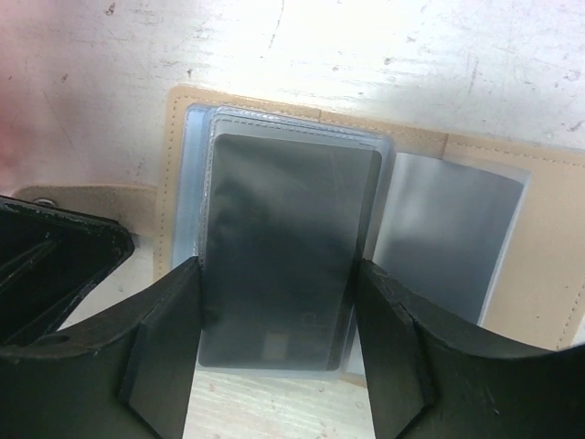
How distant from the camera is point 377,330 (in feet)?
0.361

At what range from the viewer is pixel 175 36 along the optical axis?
14.5 cm

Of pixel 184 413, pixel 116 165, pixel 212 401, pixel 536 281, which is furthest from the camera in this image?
pixel 212 401

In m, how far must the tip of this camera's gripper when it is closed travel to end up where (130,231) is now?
0.069

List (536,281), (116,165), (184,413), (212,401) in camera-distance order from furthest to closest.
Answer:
(212,401) → (116,165) → (536,281) → (184,413)

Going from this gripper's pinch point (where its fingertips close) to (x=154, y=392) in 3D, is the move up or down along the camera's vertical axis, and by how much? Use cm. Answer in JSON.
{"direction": "down", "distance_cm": 2.0}

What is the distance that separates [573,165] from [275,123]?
99 millimetres

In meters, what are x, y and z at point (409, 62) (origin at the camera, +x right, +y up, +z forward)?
(0.039, 0.052, 0.132)

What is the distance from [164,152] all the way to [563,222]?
14.8cm

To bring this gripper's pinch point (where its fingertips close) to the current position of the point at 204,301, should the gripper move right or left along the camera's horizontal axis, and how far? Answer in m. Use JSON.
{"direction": "left", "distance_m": 0.026}

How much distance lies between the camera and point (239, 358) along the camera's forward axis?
146 millimetres

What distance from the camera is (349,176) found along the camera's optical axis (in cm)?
12.9

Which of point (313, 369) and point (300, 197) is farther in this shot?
point (313, 369)

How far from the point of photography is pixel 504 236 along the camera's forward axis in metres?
0.140

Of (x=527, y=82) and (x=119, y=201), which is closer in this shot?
(x=527, y=82)

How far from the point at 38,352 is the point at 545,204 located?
5.80 inches

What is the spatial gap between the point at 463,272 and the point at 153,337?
0.111 meters

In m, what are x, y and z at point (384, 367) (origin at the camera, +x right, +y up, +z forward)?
(0.024, -0.038, 0.103)

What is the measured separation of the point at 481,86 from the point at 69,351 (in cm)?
13.5

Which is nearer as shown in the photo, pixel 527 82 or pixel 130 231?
pixel 527 82

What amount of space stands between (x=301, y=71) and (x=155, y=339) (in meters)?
0.100

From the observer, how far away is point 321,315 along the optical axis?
0.470 ft

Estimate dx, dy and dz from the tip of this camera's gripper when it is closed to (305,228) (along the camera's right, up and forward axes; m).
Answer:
(0.009, 0.015, -0.017)

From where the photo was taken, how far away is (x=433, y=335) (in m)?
0.076

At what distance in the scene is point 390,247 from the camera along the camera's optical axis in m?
0.149

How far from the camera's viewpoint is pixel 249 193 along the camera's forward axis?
128 millimetres

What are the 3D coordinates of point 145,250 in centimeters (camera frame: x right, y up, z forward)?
(-6.3, -1.3, 17.0)
